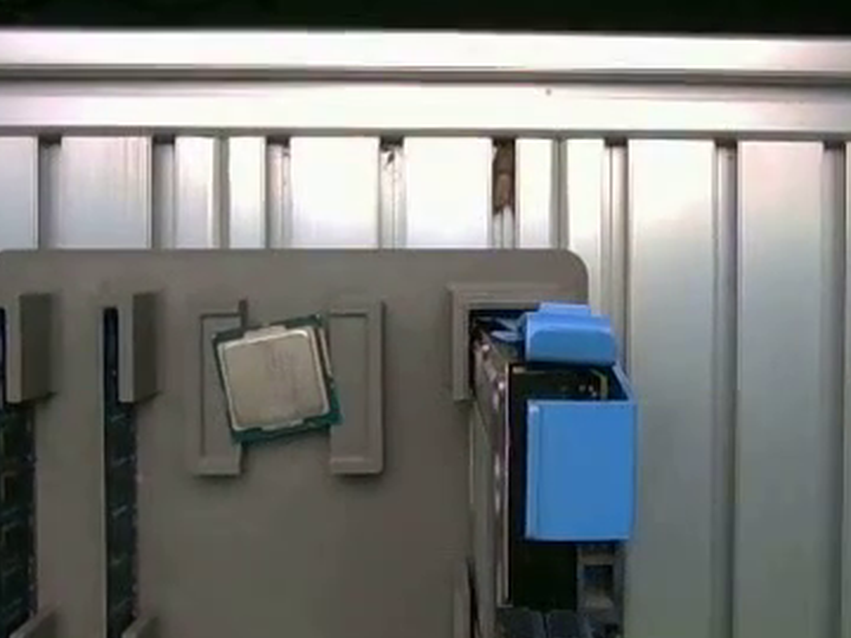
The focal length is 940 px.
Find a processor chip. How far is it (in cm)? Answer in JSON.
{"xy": [273, 369], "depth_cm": 31.0}
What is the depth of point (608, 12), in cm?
111.8
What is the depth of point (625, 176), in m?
0.34
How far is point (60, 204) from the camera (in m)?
0.33
